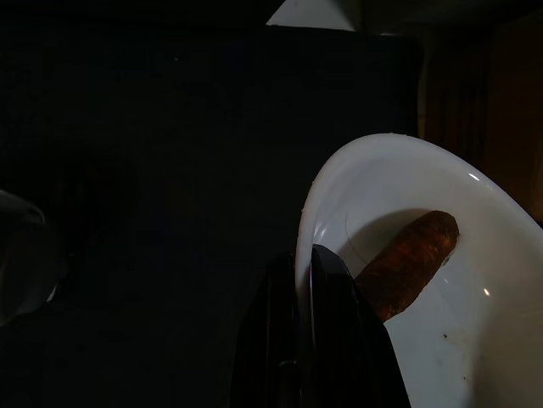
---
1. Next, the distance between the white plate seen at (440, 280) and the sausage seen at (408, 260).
44 mm
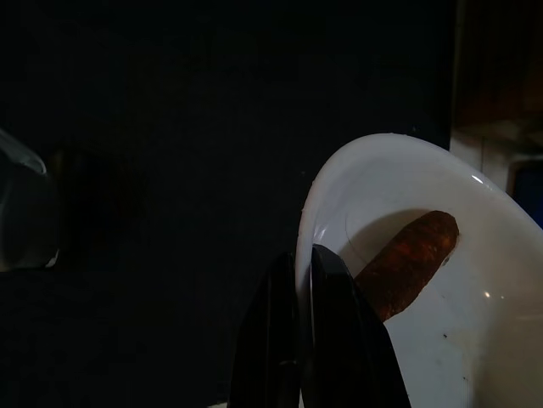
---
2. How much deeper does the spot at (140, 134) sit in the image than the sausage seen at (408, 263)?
409 mm
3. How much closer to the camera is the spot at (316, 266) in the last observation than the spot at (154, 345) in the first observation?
497 mm
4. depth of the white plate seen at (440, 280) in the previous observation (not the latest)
169 mm
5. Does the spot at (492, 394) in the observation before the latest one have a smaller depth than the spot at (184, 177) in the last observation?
yep
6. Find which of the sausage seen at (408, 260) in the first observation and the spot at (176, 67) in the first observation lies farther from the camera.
the spot at (176, 67) in the first observation
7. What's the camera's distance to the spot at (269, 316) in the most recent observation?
78 mm
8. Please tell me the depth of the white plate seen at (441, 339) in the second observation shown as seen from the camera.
156 mm
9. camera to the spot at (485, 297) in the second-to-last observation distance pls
167 mm
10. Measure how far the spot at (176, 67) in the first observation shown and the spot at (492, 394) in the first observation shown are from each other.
595 mm
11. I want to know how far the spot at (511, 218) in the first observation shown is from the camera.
158 mm
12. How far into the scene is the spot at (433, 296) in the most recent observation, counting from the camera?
165 mm
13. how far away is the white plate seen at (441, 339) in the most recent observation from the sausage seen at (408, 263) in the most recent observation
48 mm
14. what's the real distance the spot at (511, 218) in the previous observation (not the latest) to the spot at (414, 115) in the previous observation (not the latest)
745 mm
